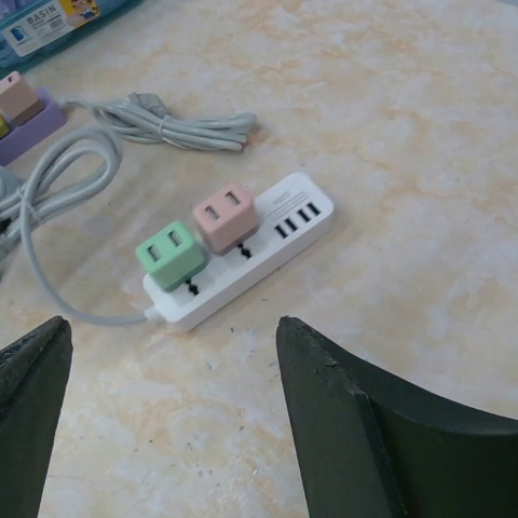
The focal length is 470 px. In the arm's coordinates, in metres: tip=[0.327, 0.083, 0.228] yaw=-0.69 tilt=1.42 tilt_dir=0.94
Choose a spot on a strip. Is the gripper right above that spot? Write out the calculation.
Strip: pixel (239, 264)
Where the gripper would land: (278, 442)
Gap right in the picture ~ -0.013 m
Gap up in the picture ~ 0.126 m
Picture right, in the arm's axes = (cos(yaw), sin(yaw)) = (cos(-0.69), sin(-0.69)) = (0.771, -0.637)
Picture up, in the arm's axes = (-sin(yaw), cos(yaw)) = (0.637, 0.771)
Move = gap right * picture right + gap up * picture up = -0.013 * (0.771, -0.637) + 0.126 * (0.637, 0.771) = (0.070, 0.105) m
Goal = tip + move = (0.327, 0.083) + (0.070, 0.105) = (0.397, 0.188) m
Length of the move = sqrt(0.070**2 + 0.105**2) = 0.126 m
Lined up (within 0.02 m)? 0.126 >= 0.02, so no
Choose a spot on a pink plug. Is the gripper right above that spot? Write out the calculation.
Pink plug: pixel (225, 216)
Where the gripper would land: (278, 442)
Gap right in the picture ~ -0.012 m
Gap up in the picture ~ 0.140 m
Picture right, in the arm's axes = (cos(yaw), sin(yaw)) = (cos(-0.69), sin(-0.69)) = (0.771, -0.637)
Picture up, in the arm's axes = (-sin(yaw), cos(yaw)) = (0.637, 0.771)
Move = gap right * picture right + gap up * picture up = -0.012 * (0.771, -0.637) + 0.140 * (0.637, 0.771) = (0.080, 0.116) m
Goal = tip + move = (0.327, 0.083) + (0.080, 0.116) = (0.407, 0.199) m
Length of the move = sqrt(0.080**2 + 0.116**2) = 0.141 m
Lined up (within 0.02 m)? 0.141 >= 0.02, so no
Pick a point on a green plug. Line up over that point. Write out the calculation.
Green plug: pixel (171, 255)
Where the gripper would land: (278, 442)
Gap right in the picture ~ -0.050 m
Gap up in the picture ~ 0.111 m
Picture right, in the arm's axes = (cos(yaw), sin(yaw)) = (cos(-0.69), sin(-0.69)) = (0.771, -0.637)
Picture up, in the arm's axes = (-sin(yaw), cos(yaw)) = (0.637, 0.771)
Move = gap right * picture right + gap up * picture up = -0.050 * (0.771, -0.637) + 0.111 * (0.637, 0.771) = (0.032, 0.117) m
Goal = tip + move = (0.327, 0.083) + (0.032, 0.117) = (0.359, 0.200) m
Length of the move = sqrt(0.032**2 + 0.117**2) = 0.121 m
Lined up before the move (within 0.02 m)? 0.121 >= 0.02, so no
